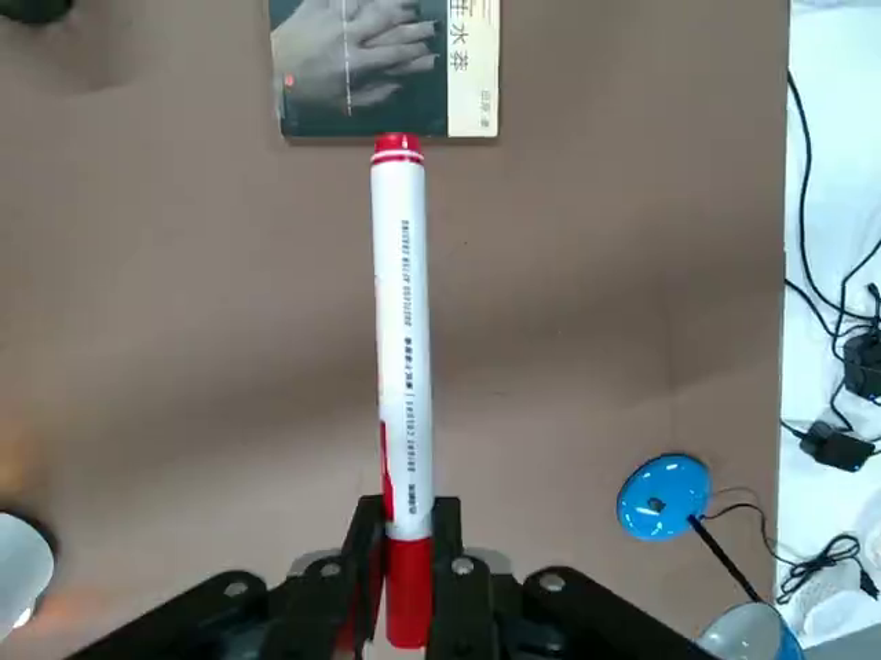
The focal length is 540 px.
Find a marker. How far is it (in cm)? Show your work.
Pixel: (395, 165)
Opposite edges: (378, 391), (429, 390)
Apparent size = √((429 − 378)² + (391 − 390)²) = 51 px
Actual size ≈ 1.4 cm
Distance from the camera = focal length × actual size ÷ apparent size = 540 × 1.4 ÷ 51 = 14.8 cm
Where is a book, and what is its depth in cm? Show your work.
Pixel: (362, 68)
Opposite edges: (273, 68), (497, 68)
Apparent size = 497 − 273 = 224 px
Actual size ≈ 21.0 cm
Distance from the camera = focal length × actual size ÷ apparent size = 540 × 21.0 ÷ 224 = 50.6 cm
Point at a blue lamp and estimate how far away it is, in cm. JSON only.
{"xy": [665, 495], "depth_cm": 72.4}
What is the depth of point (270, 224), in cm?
53.7
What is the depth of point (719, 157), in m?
0.60
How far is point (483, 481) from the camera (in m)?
0.69
